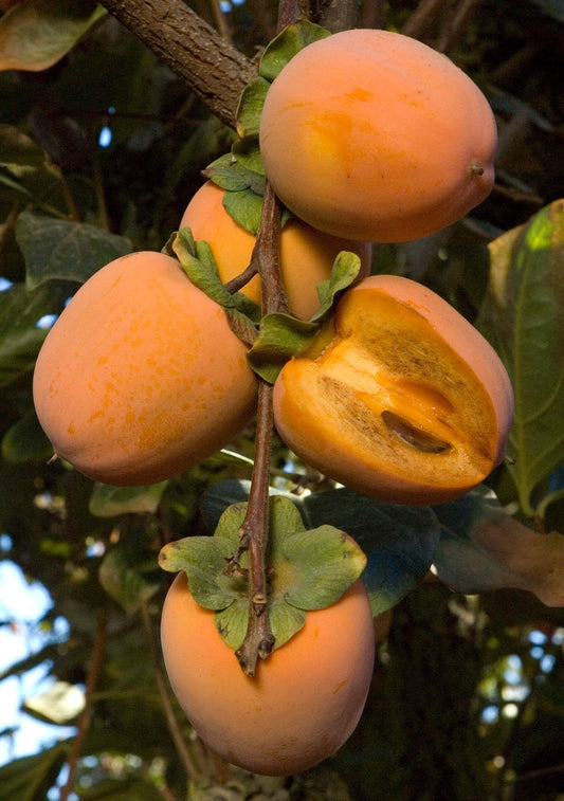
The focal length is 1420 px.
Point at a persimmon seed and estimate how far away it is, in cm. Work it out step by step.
Position in the image: (414, 434)
Endpoints: (382, 416), (449, 450)
Size in the image = √((449 − 382)² + (450 − 416)²) = 75 px
Actual size ≈ 2.3 cm
Distance = focal length × actual size / size in the image = 1420 × 2.3 / 75 = 43.5 cm
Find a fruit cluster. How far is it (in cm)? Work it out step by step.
Position in the image: (330, 395)
Endpoints: (208, 739), (378, 35)
Size in the image = √((378 − 208)² + (739 − 35)²) = 724 px
Actual size ≈ 22.2 cm
Distance = focal length × actual size / size in the image = 1420 × 22.2 / 724 = 43.5 cm
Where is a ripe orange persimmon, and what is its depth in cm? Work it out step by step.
Position in the image: (397, 396)
Endpoints: (291, 360), (507, 436)
Size in the image = √((507 − 291)² + (436 − 360)²) = 229 px
Actual size ≈ 7.0 cm
Distance = focal length × actual size / size in the image = 1420 × 7.0 / 229 = 43.4 cm
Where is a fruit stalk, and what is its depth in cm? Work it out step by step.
Position in the image: (264, 454)
Endpoints: (251, 674), (272, 192)
Size in the image = √((272 − 251)² + (674 − 192)²) = 482 px
Actual size ≈ 14.1 cm
Distance = focal length × actual size / size in the image = 1420 × 14.1 / 482 = 41.5 cm
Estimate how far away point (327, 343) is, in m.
0.449
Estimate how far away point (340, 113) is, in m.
0.431
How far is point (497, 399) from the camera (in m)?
0.429
